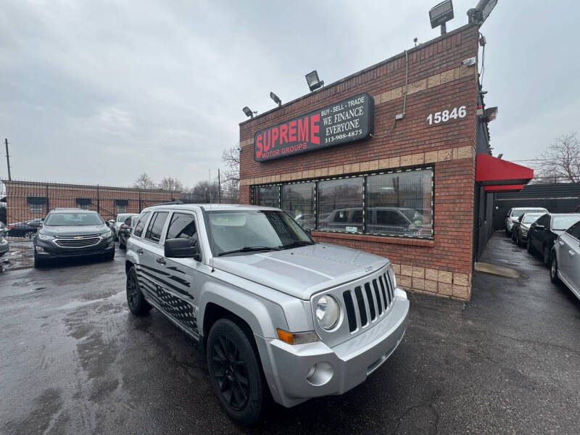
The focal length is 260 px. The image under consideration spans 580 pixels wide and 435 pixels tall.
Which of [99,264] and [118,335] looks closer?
[118,335]

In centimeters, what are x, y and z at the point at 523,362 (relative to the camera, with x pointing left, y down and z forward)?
(-268, 167, 299)

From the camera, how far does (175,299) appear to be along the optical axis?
2.98 metres

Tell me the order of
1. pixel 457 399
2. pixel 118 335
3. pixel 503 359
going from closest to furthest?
pixel 457 399, pixel 503 359, pixel 118 335

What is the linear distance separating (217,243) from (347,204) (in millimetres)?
4707

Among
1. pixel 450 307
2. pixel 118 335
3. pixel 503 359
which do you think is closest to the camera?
pixel 503 359

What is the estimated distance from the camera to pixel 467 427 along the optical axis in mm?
2084

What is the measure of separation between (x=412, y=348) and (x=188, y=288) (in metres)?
2.81

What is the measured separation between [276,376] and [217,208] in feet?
6.52

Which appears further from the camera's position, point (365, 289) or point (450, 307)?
point (450, 307)

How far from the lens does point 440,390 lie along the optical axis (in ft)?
8.30

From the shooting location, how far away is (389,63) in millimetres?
5863

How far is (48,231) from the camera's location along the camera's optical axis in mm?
7629

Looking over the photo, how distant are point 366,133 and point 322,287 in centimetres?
501

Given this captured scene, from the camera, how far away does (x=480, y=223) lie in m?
8.21

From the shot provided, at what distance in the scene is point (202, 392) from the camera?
98.6 inches

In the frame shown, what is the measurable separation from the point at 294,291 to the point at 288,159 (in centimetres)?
666

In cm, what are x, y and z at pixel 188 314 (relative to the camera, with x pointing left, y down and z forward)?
(107, 102, 274)

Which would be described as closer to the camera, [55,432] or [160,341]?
[55,432]

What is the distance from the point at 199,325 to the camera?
249cm

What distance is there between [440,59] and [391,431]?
20.0 ft

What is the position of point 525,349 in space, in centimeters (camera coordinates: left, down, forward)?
(-298, 166, 329)

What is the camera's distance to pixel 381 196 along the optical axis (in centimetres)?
613
